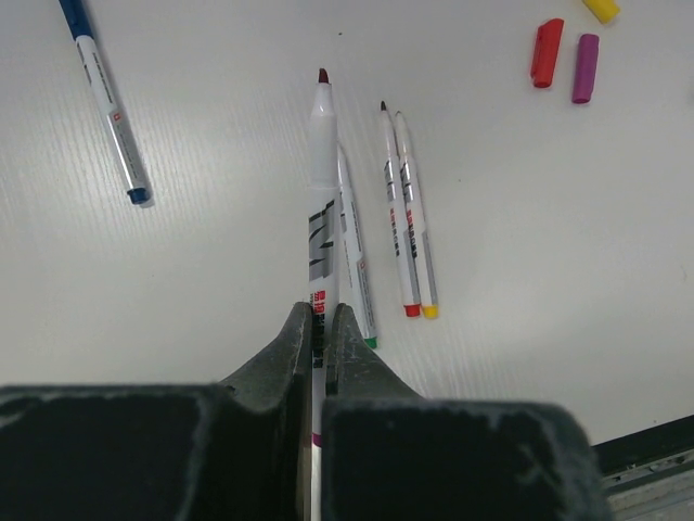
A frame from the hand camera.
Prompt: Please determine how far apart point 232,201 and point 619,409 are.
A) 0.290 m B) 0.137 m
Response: A

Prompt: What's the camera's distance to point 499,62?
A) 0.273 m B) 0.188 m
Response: A

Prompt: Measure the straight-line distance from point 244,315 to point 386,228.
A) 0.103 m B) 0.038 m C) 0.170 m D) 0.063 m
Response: A

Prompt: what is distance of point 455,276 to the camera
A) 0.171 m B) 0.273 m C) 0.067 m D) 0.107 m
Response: B

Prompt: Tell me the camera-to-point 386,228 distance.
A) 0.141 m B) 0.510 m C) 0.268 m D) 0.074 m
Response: C

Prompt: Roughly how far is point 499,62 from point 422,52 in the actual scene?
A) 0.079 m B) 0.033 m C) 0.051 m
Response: C

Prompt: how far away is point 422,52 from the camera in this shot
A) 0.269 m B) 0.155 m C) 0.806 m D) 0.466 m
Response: A

